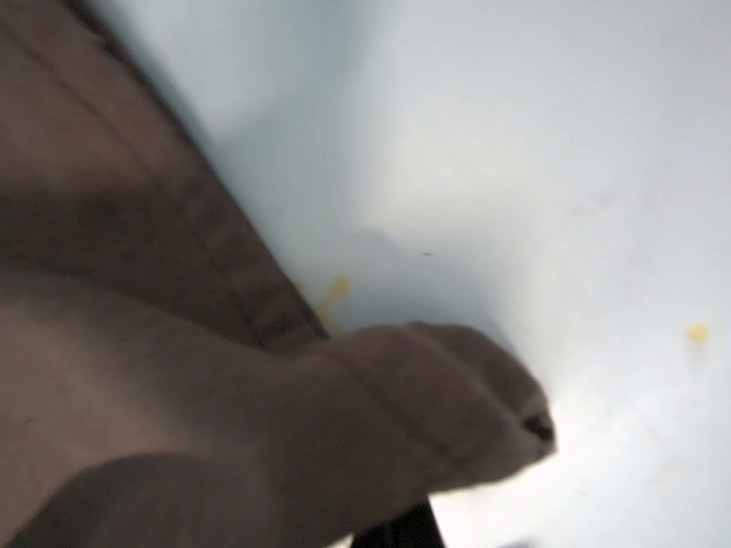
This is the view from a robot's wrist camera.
measured depth of the spot at (x=145, y=165):
9.1 centimeters
range to the spot at (x=178, y=274):
9.5 centimeters
the spot at (x=198, y=216) depth from viewpoint:
9.1 centimeters
the spot at (x=645, y=346) depth estimate:
7.4 centimeters
the spot at (x=440, y=292) depth (from camera):
8.2 centimeters
